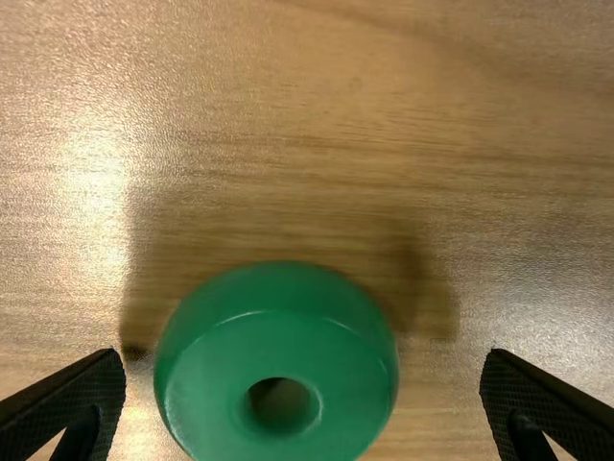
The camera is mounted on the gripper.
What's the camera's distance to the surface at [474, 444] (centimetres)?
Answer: 12.0
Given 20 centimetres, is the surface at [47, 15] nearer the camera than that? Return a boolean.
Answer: true
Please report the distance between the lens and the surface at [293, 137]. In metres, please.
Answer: 0.083
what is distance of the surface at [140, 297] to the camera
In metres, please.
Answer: 0.095
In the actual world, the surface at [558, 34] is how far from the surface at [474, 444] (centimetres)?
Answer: 11.9
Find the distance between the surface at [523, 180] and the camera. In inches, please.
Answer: 3.5
